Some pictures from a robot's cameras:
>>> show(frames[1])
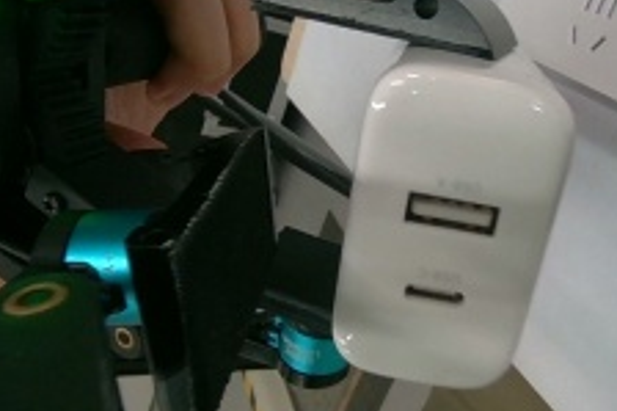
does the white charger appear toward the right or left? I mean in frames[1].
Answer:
right
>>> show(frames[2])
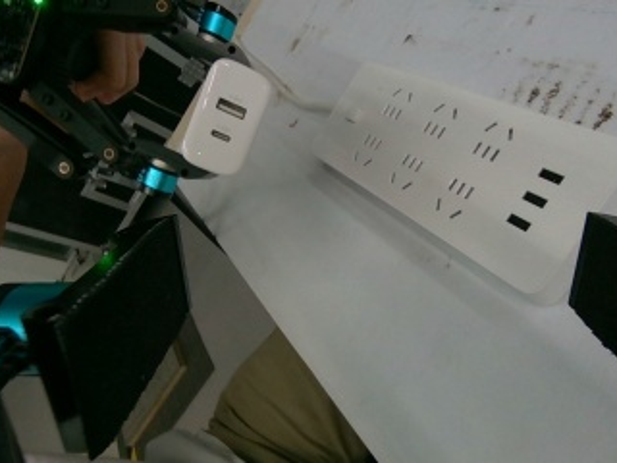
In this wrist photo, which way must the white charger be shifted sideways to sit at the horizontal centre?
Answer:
right
